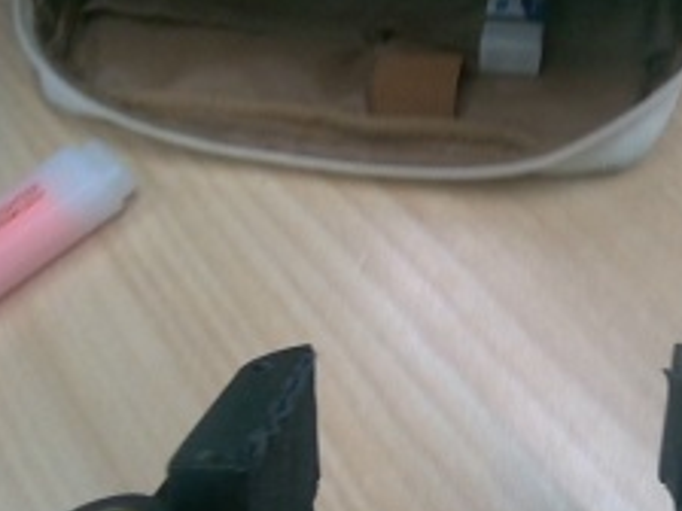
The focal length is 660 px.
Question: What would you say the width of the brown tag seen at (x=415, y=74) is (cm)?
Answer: 2.5 cm

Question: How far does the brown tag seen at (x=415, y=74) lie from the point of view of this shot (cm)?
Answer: 18.9 cm

